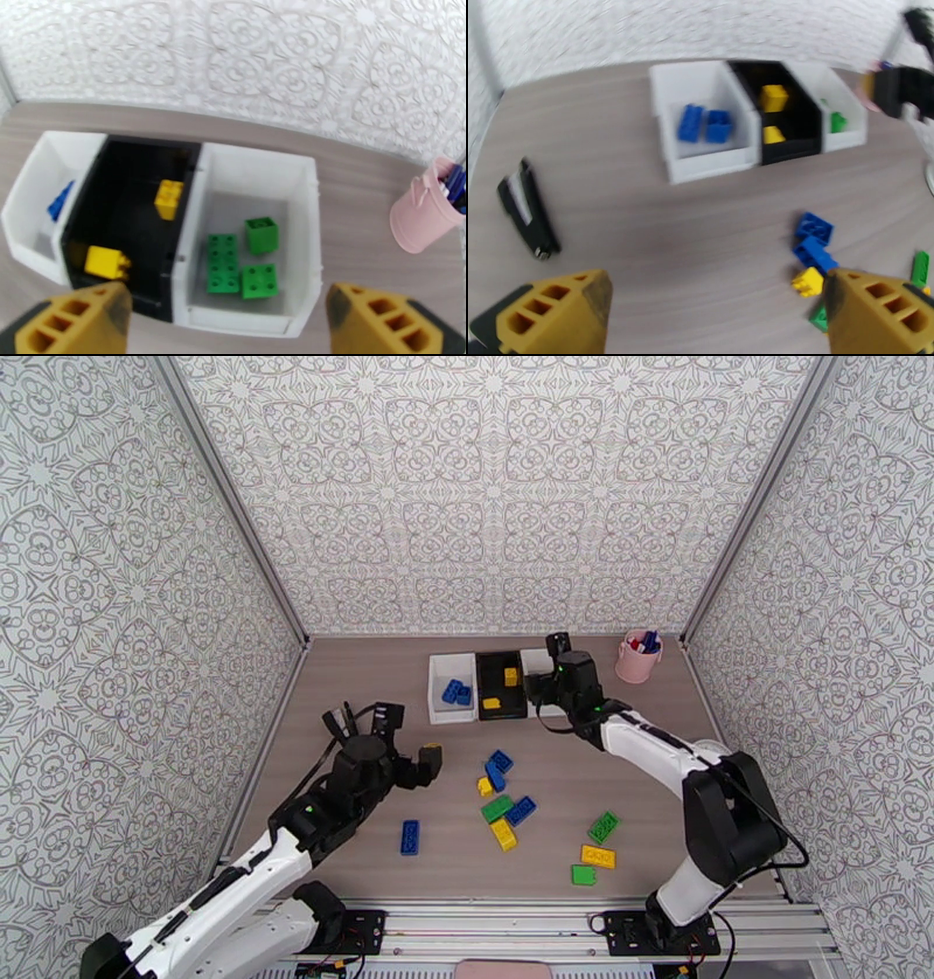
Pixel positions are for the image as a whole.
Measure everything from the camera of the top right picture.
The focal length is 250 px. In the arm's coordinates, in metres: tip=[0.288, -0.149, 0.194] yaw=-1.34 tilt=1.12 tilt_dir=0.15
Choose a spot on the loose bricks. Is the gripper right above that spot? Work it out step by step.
Loose bricks: pixel (815, 228)
Going straight down, the gripper lands at: (687, 309)
Error right in the picture ≈ 0.163 m
Error up in the picture ≈ 0.099 m
Picture right, in the arm's axes = (cos(yaw), sin(yaw)) = (cos(-1.34), sin(-1.34)) = (0.229, -0.973)
Picture up, in the arm's axes = (-sin(yaw), cos(yaw)) = (0.973, 0.229)
Move = error right * picture right + error up * picture up = 0.163 * (0.229, -0.973) + 0.099 * (0.973, 0.229) = (0.134, -0.136) m
Goal = tip + move = (0.288, -0.149) + (0.134, -0.136) = (0.422, -0.285) m
Length of the move = sqrt(0.134^2 + (-0.136)^2) = 0.191 m
Lined up (within 0.02 m)? 0.191 >= 0.02, so no
